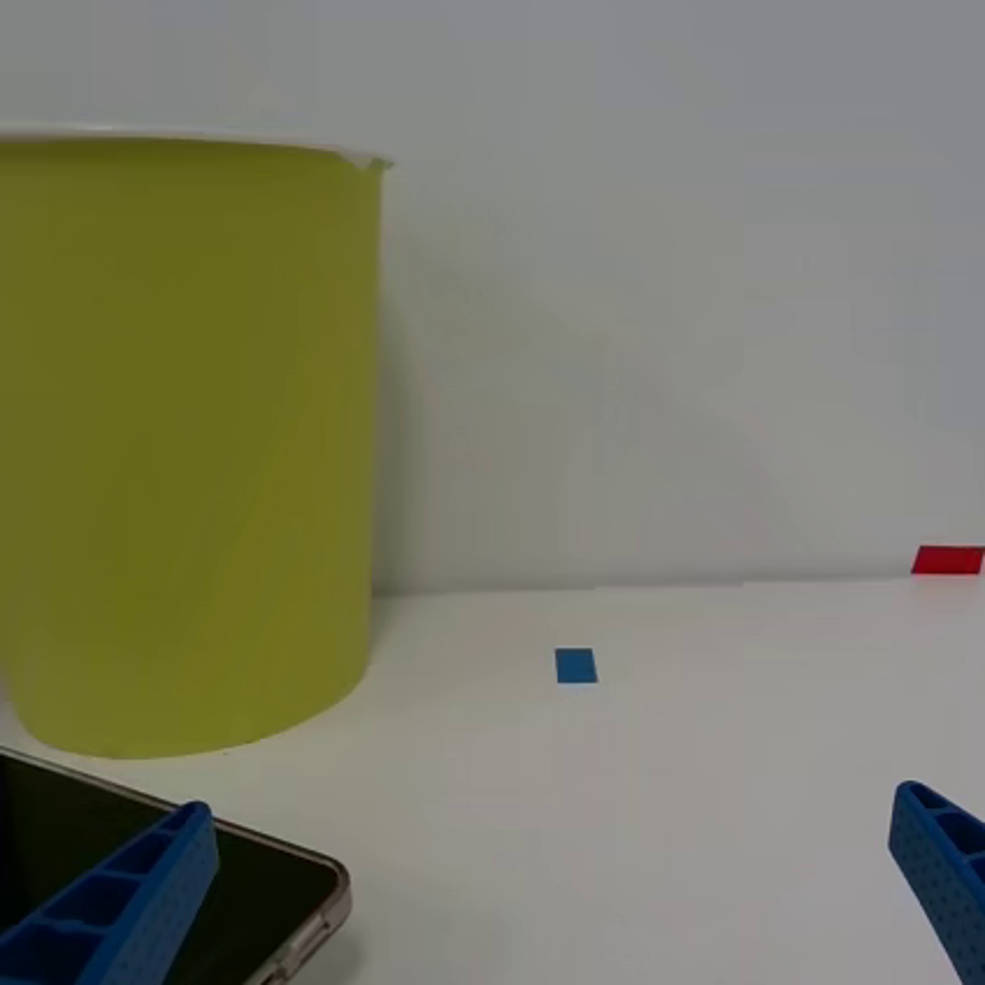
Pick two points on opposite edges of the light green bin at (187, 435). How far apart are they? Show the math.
True size ≈ 23.0 cm
Opposite edges: (192, 140), (192, 753)
Size in the image = 753 - 140 = 613 px
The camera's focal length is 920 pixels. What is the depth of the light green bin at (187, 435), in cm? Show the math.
Depth = focal length × true size / size in the image = 920 × 23.0 / 613 = 34.5 cm
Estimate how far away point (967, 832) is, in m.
0.134
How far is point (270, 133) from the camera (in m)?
0.450
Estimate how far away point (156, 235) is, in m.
0.292
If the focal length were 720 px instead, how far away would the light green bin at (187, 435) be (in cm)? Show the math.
Depth = focal length × true size / size in the image = 720 × 23.0 / 613 = 27.0 cm
